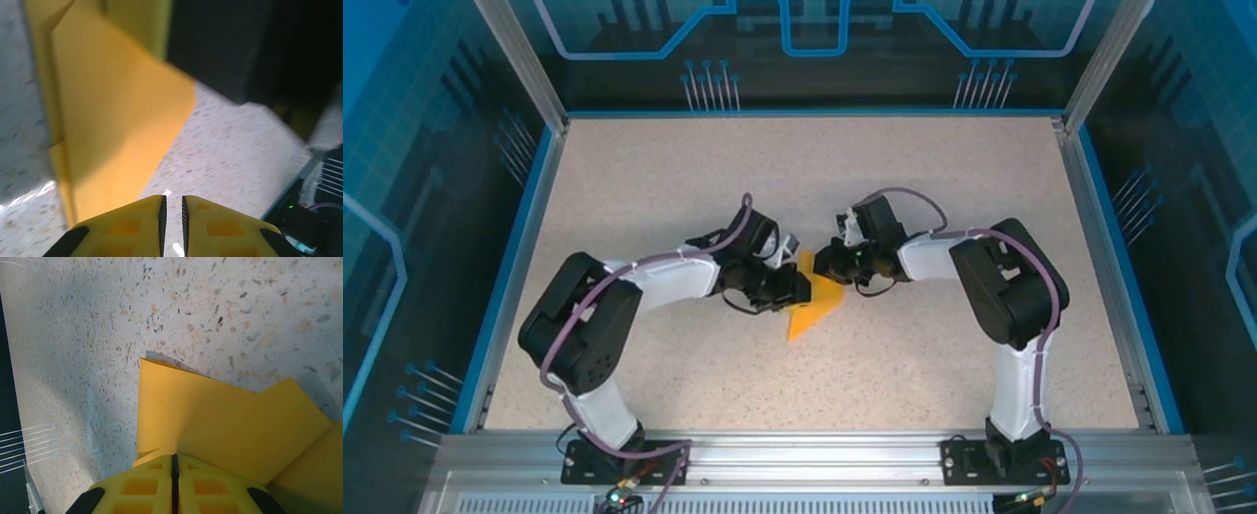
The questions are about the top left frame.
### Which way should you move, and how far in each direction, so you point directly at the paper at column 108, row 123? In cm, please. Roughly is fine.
left: 4 cm, up: 2 cm

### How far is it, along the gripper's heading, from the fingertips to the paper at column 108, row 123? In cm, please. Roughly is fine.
3 cm

